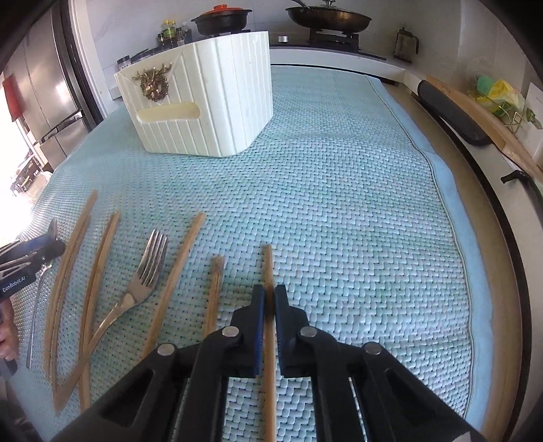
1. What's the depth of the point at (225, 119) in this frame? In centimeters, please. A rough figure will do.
The point at (225, 119) sits 16 centimeters from the camera.
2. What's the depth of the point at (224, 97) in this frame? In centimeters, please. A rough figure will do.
The point at (224, 97) sits 15 centimeters from the camera.
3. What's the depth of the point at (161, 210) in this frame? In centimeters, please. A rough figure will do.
The point at (161, 210) sits 17 centimeters from the camera.
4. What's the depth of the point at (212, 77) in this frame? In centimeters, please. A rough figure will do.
The point at (212, 77) sits 13 centimeters from the camera.
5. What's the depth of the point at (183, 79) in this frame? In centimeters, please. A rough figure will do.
The point at (183, 79) sits 13 centimeters from the camera.
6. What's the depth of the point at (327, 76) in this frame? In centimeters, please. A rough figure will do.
The point at (327, 76) sits 37 centimeters from the camera.
